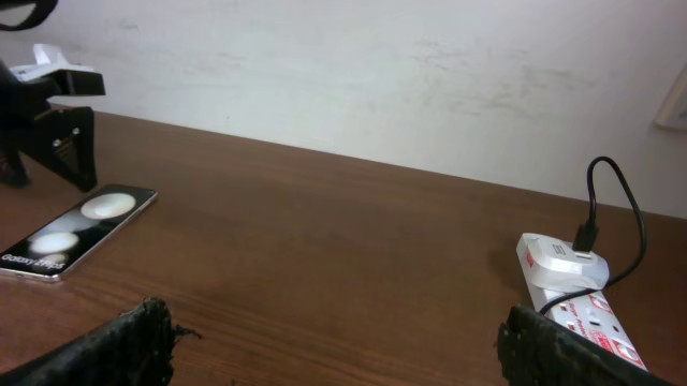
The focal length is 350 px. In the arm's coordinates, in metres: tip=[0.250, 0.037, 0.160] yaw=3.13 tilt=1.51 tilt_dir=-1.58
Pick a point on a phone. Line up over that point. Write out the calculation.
Phone: at (46, 255)
Spot straight below the gripper: below the picture
Error right in the picture: about -0.274 m
Error up in the picture: about 0.196 m
Picture right, in the arm's axes = (cos(yaw), sin(yaw)) = (cos(3.13), sin(3.13)) = (-1.000, 0.012)
Picture up, in the arm's axes = (-sin(yaw), cos(yaw)) = (-0.012, -1.000)
Move = error right * picture right + error up * picture up = -0.274 * (-1.000, 0.012) + 0.196 * (-0.012, -1.000) = (0.272, -0.199) m
Target = tip + move = (0.250, 0.037) + (0.272, -0.199) = (0.522, -0.162) m
Length of the move = sqrt(0.272^2 + (-0.199)^2) = 0.337 m
Lined up already (within 0.02 m)? 0.337 >= 0.02, so no
